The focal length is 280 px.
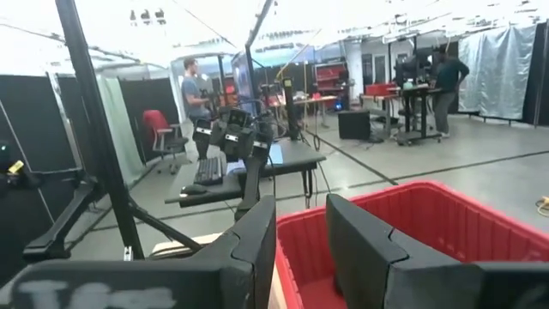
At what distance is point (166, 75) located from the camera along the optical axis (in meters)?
5.426

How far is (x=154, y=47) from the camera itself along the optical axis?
17.198ft

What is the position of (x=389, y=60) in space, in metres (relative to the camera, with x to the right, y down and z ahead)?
(2.429, -2.026, 5.894)

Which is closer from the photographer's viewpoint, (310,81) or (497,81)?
(497,81)

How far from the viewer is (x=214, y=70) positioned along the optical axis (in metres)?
5.141

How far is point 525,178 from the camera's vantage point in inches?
126.28

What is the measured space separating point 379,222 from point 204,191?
4.139 ft

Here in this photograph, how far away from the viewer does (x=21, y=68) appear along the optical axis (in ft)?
9.392

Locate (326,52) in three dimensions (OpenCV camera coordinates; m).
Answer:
(1.160, -2.314, 6.246)

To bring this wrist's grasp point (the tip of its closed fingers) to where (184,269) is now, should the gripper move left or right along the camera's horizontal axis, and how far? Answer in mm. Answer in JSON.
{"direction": "left", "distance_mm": 22}

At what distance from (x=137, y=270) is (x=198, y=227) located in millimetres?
3089

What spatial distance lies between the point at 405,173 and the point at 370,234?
4031 millimetres

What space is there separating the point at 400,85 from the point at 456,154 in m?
1.480

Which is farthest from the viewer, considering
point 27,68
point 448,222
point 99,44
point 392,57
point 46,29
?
point 392,57

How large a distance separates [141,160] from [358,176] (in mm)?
3706

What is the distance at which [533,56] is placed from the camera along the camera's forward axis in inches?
179.92

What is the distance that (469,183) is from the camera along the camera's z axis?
128.18 inches

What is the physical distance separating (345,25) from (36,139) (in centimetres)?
558.8

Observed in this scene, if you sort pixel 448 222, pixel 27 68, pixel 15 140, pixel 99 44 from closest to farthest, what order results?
pixel 448 222 → pixel 15 140 → pixel 27 68 → pixel 99 44

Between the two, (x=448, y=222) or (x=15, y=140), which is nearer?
(x=448, y=222)

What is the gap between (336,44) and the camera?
6.205m

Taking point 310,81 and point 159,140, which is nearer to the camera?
point 159,140

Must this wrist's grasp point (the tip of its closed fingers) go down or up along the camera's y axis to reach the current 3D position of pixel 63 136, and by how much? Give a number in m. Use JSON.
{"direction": "up", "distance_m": 0.238}

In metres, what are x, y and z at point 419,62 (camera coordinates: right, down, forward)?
(2.447, -1.587, 4.691)

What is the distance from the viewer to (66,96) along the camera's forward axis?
3216 mm

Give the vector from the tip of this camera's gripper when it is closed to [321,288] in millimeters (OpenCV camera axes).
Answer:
(107, 318, 592)

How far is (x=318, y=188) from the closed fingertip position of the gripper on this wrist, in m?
3.565
